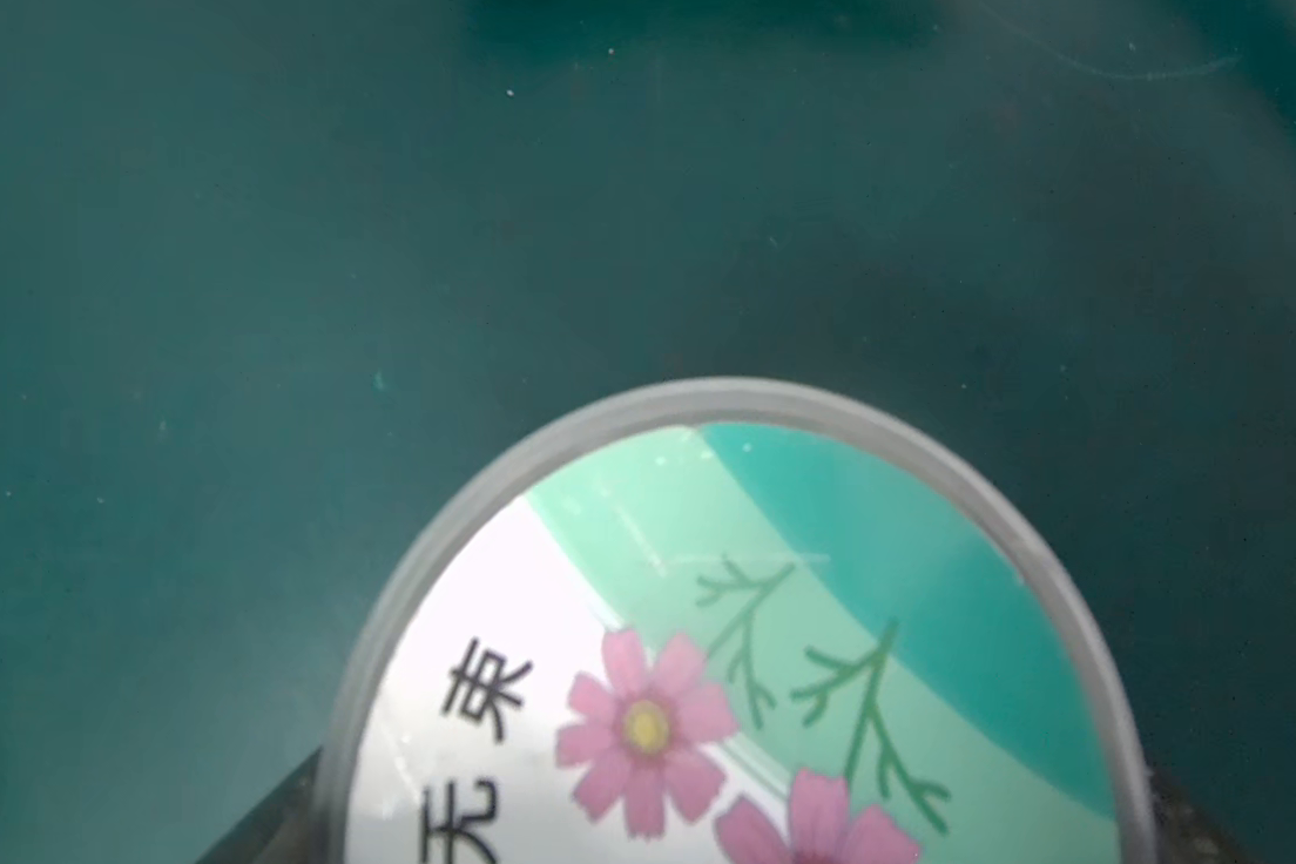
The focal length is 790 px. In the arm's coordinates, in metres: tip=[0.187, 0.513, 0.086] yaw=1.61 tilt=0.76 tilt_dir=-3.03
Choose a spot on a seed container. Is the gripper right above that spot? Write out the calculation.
Seed container: pixel (729, 694)
Where the gripper would land: (715, 793)
Gap right in the image ≈ 0.003 m
Gap up in the image ≈ 0.013 m
Image right, in the arm's axes = (cos(yaw), sin(yaw)) = (cos(1.61), sin(1.61)) = (-0.039, 0.999)
Image up, in the arm's axes = (-sin(yaw), cos(yaw)) = (-0.999, -0.039)
Move = gap right × image right + gap up × image up = 0.003 × (-0.039, 0.999) + 0.013 × (-0.999, -0.039) = (-0.013, 0.002) m
New position = tip + move = (0.187, 0.513) + (-0.013, 0.002) = (0.174, 0.515) m
Length of the move = √((-0.013)² + 0.002²) = 0.013 m
Lined up (within 0.02 m)? 0.013 < 0.02, so yes
